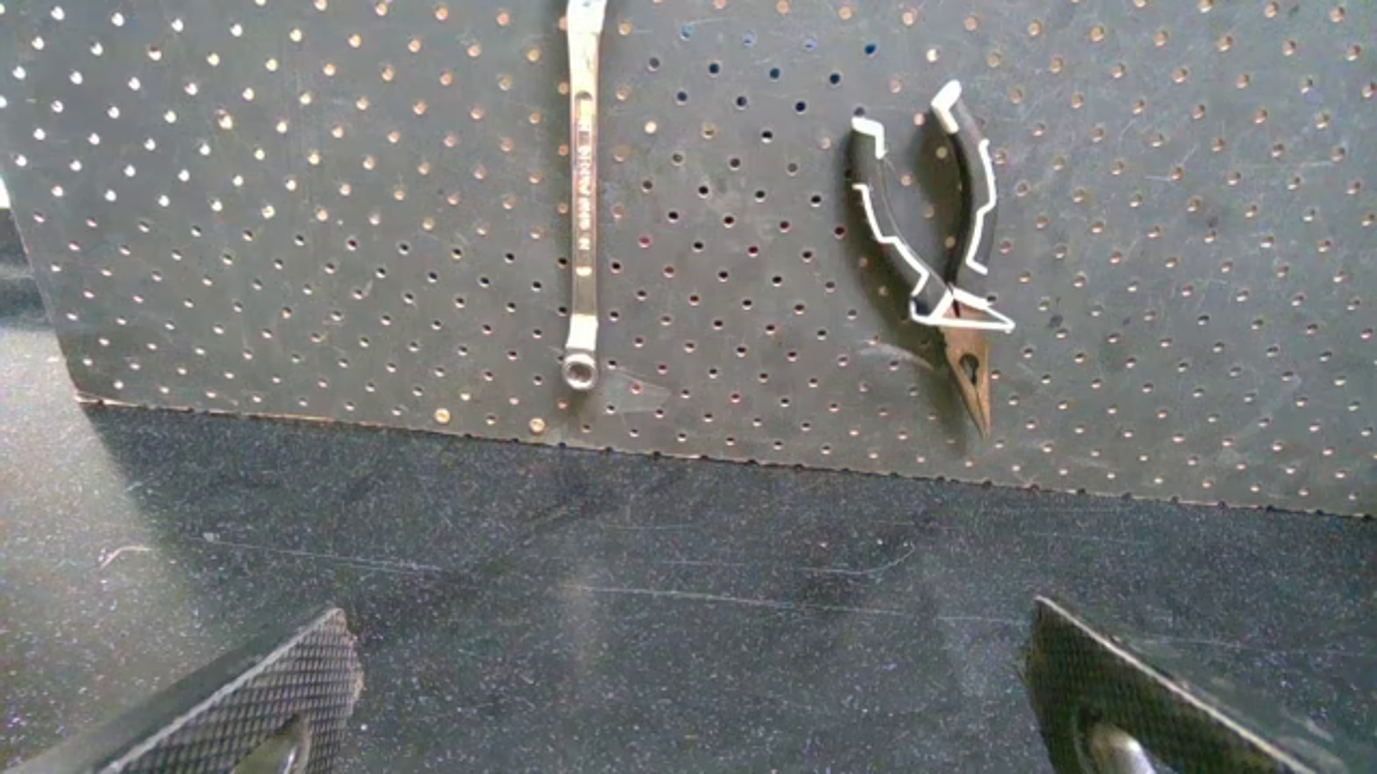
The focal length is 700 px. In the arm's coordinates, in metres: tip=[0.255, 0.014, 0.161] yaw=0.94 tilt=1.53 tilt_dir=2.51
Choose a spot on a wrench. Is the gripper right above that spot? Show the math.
Wrench: pixel (581, 194)
Going straight down, the gripper lands: below the image
Offset right in the image ≈ -0.058 m
Offset up in the image ≈ 0.250 m
Image right, in the arm's axes = (cos(yaw), sin(yaw)) = (cos(0.94), sin(0.94)) = (0.590, 0.808)
Image up, in the arm's axes = (-sin(yaw), cos(yaw)) = (-0.808, 0.590)
Move = offset right * image right + offset up * image up = -0.058 * (0.590, 0.808) + 0.250 * (-0.808, 0.590) = (-0.236, 0.101) m
Goal = tip + move = (0.255, 0.014) + (-0.236, 0.101) = (0.019, 0.115) m
Length of the move = sqrt((-0.236)^2 + 0.101^2) = 0.257 m
Lined up (within 0.02 m)? 0.257 >= 0.02, so no
